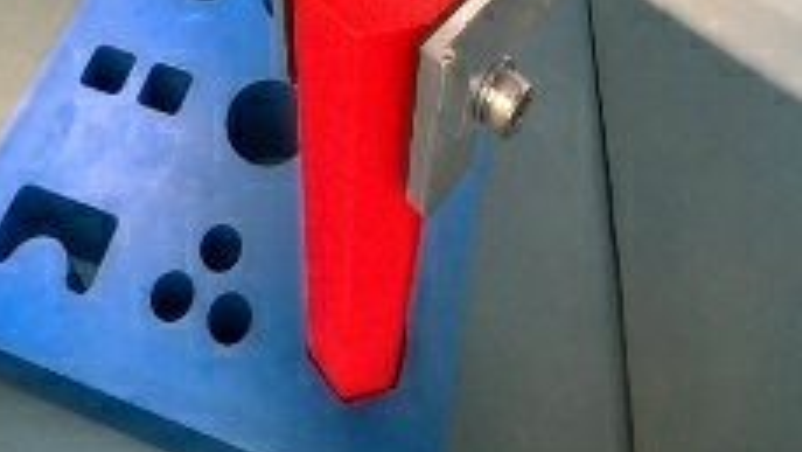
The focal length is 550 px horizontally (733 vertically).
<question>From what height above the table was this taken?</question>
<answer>263 millimetres.</answer>
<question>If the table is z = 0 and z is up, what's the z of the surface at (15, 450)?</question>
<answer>0 millimetres.</answer>
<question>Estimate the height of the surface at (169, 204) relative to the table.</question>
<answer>49 millimetres.</answer>
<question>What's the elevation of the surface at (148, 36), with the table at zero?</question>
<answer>49 millimetres.</answer>
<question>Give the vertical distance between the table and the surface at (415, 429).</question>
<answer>49 millimetres.</answer>
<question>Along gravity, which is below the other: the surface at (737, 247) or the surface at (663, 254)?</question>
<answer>The surface at (663, 254).</answer>
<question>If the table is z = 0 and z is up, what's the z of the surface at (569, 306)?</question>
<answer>0 millimetres.</answer>
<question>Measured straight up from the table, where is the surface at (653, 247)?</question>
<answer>21 millimetres.</answer>
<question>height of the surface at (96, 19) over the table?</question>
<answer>49 millimetres.</answer>
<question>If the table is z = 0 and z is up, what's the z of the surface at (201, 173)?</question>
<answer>49 millimetres.</answer>
